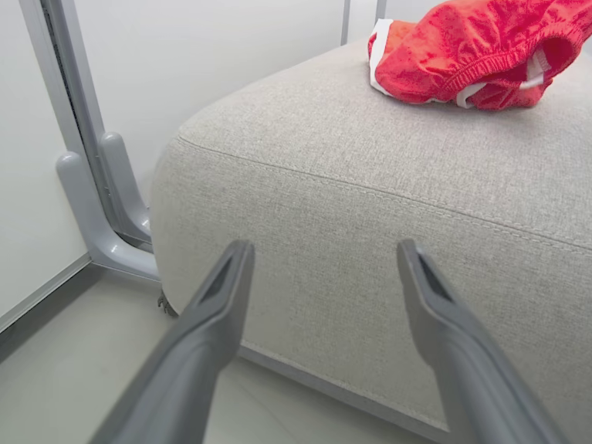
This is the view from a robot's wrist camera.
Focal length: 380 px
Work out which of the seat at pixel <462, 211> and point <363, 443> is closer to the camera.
the seat at pixel <462, 211>
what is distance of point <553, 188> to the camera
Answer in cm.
25.8 cm, roughly.
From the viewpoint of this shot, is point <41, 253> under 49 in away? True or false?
true
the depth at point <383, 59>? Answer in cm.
Maybe 40.1 cm.
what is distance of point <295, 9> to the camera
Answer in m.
Around 1.022 m.
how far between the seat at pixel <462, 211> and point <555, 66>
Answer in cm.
I get 16.3 cm.
